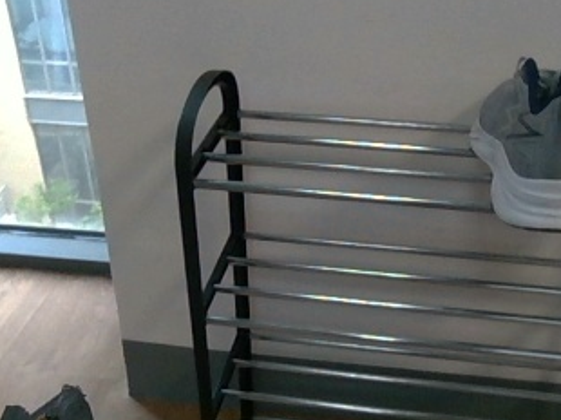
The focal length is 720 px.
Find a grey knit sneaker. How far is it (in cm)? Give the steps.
Pixel: (534, 124)
Endpoints: (532, 60), (532, 227)
Apparent span = 227 - 60 = 167 px
Actual span: about 14.1 cm
Distance = focal length * actual span / apparent span = 720 * 14.1 / 167 = 60.8 cm
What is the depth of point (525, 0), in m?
0.681
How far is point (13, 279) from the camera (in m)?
1.398
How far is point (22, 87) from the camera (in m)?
1.316
